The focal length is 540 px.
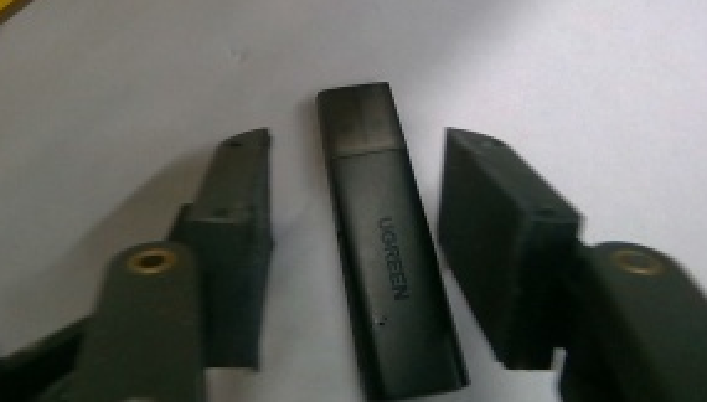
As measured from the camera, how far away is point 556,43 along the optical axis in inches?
5.11

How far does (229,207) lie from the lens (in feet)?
0.243

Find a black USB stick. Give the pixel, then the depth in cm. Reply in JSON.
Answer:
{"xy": [388, 256], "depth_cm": 10.3}

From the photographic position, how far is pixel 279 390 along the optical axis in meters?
0.100

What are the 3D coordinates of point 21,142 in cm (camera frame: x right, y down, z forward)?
(-7.2, -1.2, 10.9)

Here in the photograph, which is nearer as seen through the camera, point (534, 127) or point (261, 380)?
point (261, 380)

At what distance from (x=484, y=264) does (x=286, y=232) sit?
42 mm

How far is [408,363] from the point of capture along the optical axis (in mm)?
97

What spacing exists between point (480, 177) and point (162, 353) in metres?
0.052

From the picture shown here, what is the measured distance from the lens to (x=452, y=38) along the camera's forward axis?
0.417 ft

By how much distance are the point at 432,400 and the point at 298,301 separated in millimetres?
30

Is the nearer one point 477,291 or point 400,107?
point 477,291

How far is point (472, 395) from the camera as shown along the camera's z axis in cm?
10.4

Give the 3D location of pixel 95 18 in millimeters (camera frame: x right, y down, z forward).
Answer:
(-61, -43, 119)

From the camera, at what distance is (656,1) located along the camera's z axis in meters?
0.136

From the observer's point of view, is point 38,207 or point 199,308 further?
point 38,207

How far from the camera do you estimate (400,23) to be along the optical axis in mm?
127

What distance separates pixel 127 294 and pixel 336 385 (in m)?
0.052
